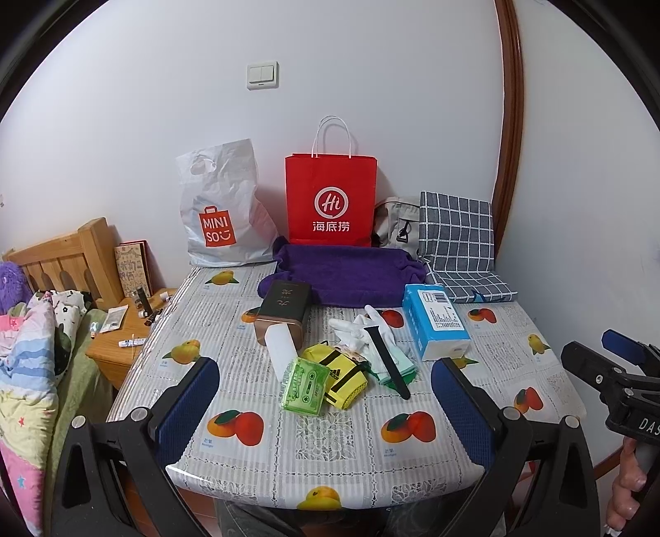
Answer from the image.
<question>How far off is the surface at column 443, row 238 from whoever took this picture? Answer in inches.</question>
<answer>24.1in.</answer>
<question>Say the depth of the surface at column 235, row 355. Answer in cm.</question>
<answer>41.3cm.</answer>
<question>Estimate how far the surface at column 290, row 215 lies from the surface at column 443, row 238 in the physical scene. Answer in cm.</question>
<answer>40.9cm.</answer>
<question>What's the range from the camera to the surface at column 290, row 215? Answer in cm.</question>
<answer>64.2cm.</answer>
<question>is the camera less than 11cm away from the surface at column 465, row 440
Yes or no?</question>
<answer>Yes.</answer>
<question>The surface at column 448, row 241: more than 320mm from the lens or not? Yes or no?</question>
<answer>Yes.</answer>
